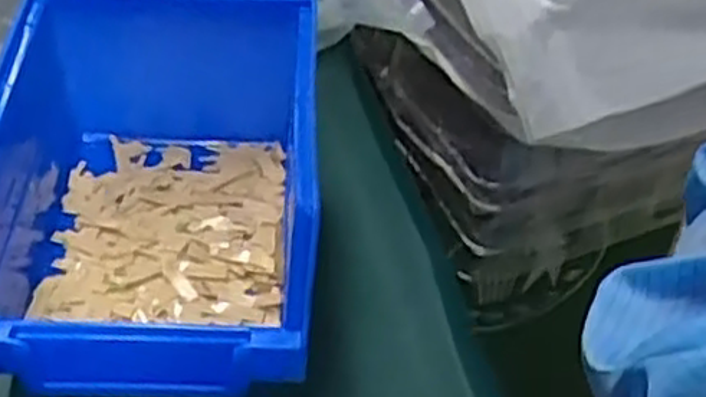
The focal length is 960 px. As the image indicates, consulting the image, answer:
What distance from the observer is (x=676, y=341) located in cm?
30.3

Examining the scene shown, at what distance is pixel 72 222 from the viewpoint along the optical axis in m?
0.358

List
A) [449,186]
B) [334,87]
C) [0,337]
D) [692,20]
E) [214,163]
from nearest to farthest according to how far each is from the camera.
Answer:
[0,337] < [214,163] < [334,87] < [692,20] < [449,186]

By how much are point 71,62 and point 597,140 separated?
254mm

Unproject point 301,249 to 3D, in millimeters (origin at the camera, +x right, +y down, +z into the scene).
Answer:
(-15, 15, 282)

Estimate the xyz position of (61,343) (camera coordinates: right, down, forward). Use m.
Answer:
(-0.087, 0.043, 0.285)

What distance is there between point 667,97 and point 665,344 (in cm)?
19.2

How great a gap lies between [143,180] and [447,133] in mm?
239

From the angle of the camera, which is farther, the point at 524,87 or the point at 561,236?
the point at 561,236

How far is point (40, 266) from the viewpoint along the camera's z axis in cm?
34.2

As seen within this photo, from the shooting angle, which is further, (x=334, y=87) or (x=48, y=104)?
(x=334, y=87)

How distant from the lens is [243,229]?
356 mm

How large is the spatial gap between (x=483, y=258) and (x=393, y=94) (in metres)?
0.115

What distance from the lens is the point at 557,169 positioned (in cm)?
54.2

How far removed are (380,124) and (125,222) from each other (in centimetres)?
12.3

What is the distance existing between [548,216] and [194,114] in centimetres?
25.4

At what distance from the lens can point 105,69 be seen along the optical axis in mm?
382

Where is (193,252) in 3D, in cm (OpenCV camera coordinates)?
(-5.7, 1.9, 34.5)

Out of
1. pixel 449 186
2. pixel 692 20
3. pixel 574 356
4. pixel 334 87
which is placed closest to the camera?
pixel 334 87

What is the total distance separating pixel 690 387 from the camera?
0.945ft

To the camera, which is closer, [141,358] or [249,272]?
[141,358]

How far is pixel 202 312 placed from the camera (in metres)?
0.331

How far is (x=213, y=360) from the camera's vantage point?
290mm
